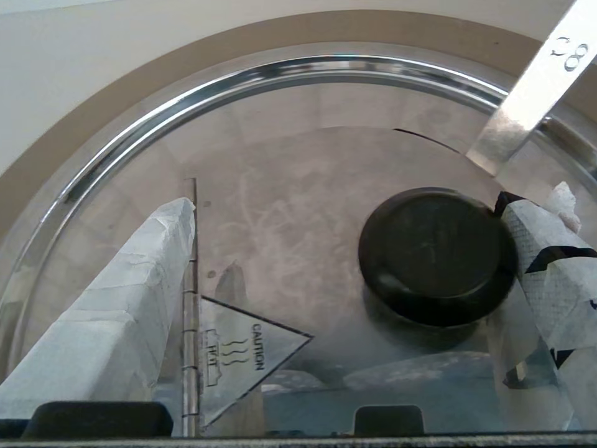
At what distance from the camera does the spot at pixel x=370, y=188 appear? approximately 15.5 centimetres
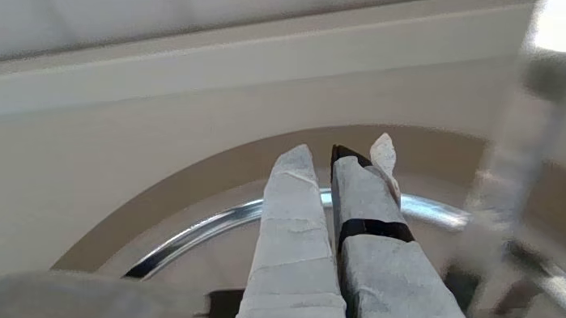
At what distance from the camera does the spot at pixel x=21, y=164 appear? approximately 28.6 centimetres
